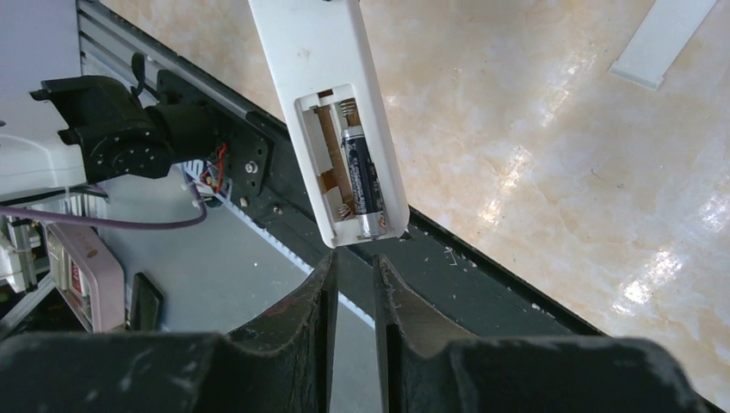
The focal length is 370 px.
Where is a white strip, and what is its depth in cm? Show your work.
Location: (665, 34)
Endpoints: (642, 22), (682, 48)
Size in pixels = √((682 - 642)² + (48 - 22)²) = 48 px
Physical size ≈ 2.4 cm
Depth = focal length × physical size / size in pixels = 370 × 2.4 / 48 = 18.5 cm
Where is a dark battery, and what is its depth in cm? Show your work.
Location: (363, 175)
Endpoints: (354, 127), (374, 237)
Size in pixels = √((374 - 354)² + (237 - 127)²) = 112 px
Physical size ≈ 4.2 cm
Depth = focal length × physical size / size in pixels = 370 × 4.2 / 112 = 13.9 cm
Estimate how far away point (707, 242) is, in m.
0.214
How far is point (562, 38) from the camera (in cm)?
22.4
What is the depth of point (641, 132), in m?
0.216
